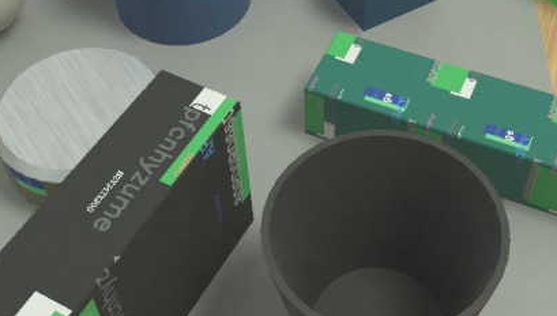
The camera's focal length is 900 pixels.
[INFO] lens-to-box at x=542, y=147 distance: 410 mm
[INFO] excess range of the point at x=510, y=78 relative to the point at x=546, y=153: 76 mm
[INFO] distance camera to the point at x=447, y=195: 365 mm
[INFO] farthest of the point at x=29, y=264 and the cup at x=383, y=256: The cup at x=383, y=256
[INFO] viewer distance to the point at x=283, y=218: 354 mm
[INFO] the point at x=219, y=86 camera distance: 490 mm
